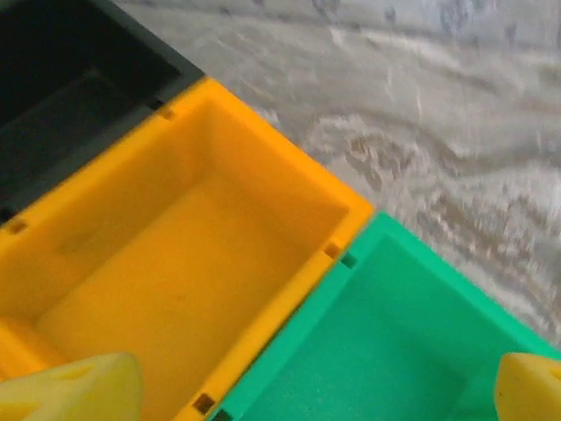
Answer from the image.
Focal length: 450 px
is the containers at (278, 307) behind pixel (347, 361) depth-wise nope
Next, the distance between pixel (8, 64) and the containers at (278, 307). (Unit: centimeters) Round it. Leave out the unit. 23
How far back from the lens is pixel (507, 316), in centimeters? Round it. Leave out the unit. 21
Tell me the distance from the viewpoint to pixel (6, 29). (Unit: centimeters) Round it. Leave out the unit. 27
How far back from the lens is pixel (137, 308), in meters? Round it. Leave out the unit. 0.27
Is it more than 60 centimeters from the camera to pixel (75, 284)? nope
